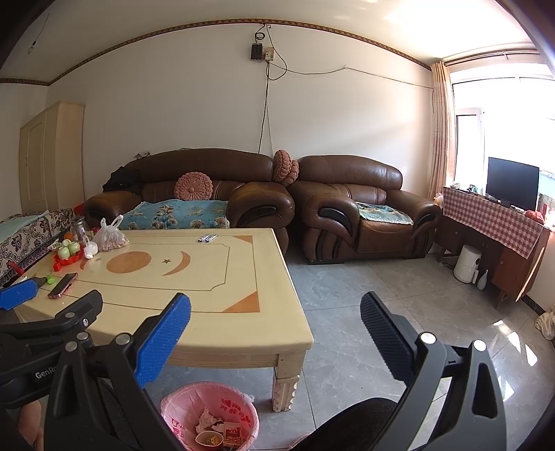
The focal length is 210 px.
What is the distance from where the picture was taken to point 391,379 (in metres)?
0.687

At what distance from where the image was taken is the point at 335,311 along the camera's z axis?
3.832 ft

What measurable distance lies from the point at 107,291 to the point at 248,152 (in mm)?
1844

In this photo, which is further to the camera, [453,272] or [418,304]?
[453,272]

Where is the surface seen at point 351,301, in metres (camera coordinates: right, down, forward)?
(0.495, 0.431, 1.258)

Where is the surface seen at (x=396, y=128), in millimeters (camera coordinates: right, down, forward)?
(1574, -1358, 2182)

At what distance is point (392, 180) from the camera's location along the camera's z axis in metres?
2.150

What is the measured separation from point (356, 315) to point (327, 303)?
202 mm

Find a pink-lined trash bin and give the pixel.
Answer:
(210,416)

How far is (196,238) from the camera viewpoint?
96.4 centimetres

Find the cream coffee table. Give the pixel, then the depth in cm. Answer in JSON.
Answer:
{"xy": [208, 295], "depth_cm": 58.1}

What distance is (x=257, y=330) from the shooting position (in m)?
0.466

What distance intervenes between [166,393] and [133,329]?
1.533 ft

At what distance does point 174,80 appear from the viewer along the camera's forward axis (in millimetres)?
1771

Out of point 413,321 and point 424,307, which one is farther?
point 424,307

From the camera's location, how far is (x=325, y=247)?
166.0 cm

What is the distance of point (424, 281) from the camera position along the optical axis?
1.435m

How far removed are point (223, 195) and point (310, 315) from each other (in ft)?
4.229

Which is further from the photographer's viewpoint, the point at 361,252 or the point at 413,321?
the point at 361,252
